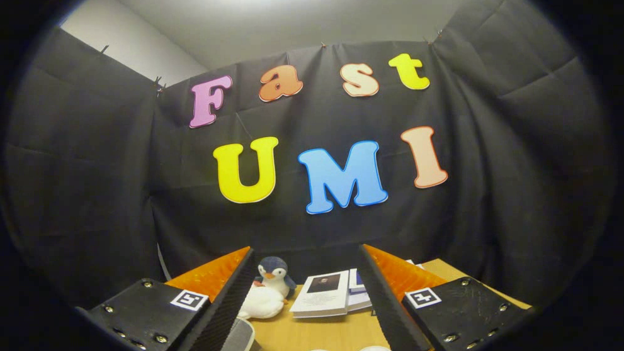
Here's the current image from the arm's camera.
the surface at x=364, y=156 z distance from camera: 0.90 meters
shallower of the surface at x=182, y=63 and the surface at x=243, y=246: the surface at x=243, y=246
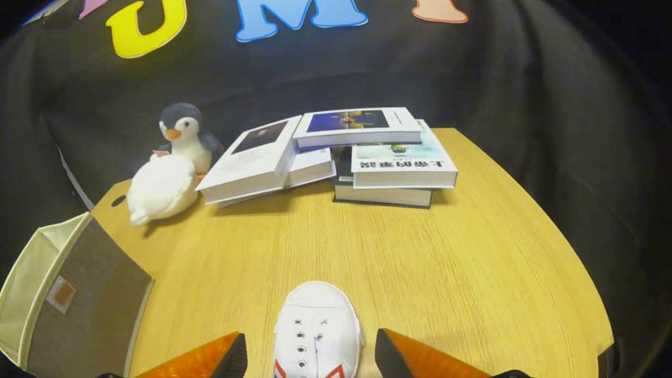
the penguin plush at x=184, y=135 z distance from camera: 0.51 meters
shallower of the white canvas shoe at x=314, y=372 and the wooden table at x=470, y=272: the white canvas shoe
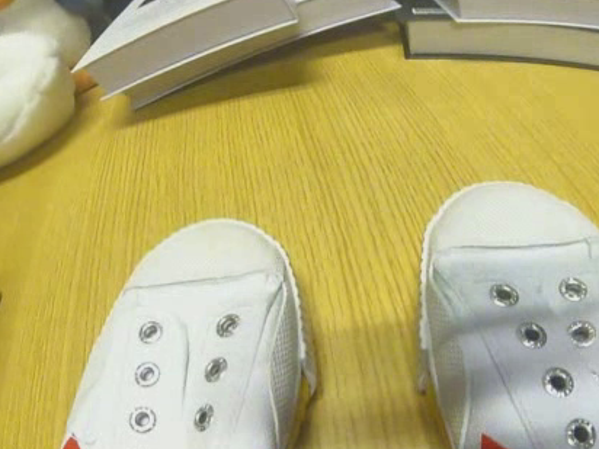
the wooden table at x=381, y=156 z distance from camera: 0.27 meters
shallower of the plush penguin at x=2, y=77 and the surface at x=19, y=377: the surface at x=19, y=377
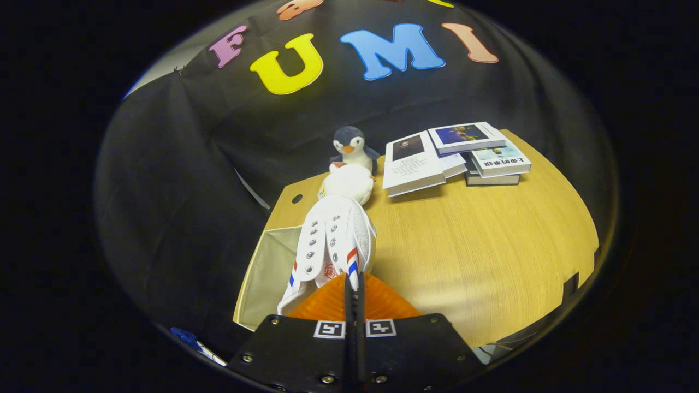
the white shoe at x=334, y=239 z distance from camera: 0.16 meters
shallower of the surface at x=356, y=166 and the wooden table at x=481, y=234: the wooden table at x=481, y=234
